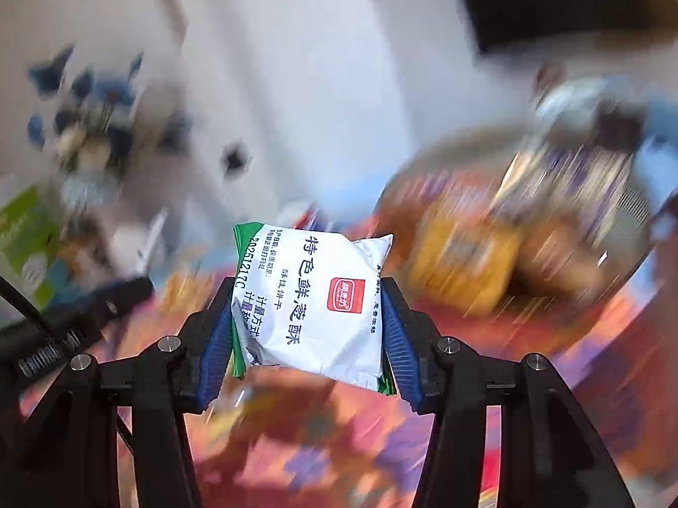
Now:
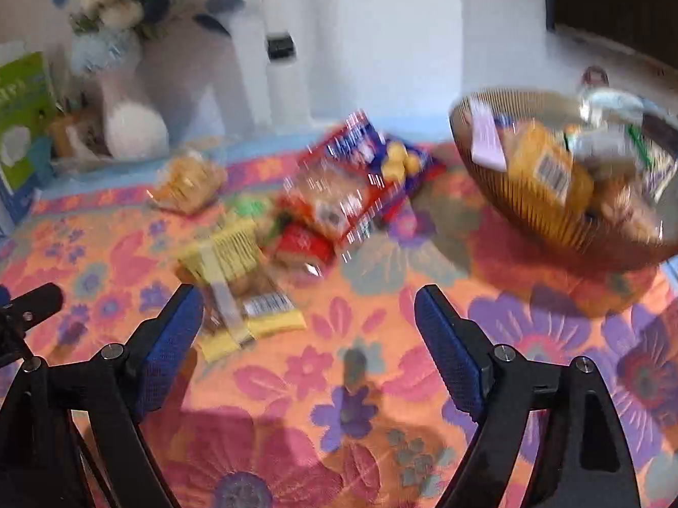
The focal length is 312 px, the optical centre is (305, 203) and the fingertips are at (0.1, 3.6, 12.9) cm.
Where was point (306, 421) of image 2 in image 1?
[281, 471]
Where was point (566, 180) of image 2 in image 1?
[483, 251]
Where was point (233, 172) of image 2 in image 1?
[219, 277]
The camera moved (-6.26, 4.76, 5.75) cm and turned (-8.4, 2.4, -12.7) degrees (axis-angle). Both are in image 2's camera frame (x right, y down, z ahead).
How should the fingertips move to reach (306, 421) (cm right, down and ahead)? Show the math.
Match in image 1: (281, 471)
Lens distortion: too large to triangulate
Estimated depth ≈ 12.8 cm
Right of the camera ≈ 0.1 cm
Down from the camera ≈ 10.9 cm
Offset = (right, down, depth) - fingertips = (0.1, 10.9, 12.8) - (0.1, 3.6, 12.9) = (0.0, 7.3, -0.1) cm
Is that point where the fingertips would close? no
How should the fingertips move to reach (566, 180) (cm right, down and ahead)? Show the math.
Match in image 1: (483, 251)
Lens distortion: too large to triangulate
Estimated depth ≈ 15.2 cm
Right of the camera ≈ 17.3 cm
Down from the camera ≈ -1.5 cm
Offset = (right, down, depth) - fingertips = (17.3, -1.5, 15.2) - (0.1, 3.6, 12.9) = (17.2, -5.1, 2.3) cm
Is that point where the fingertips would close? no
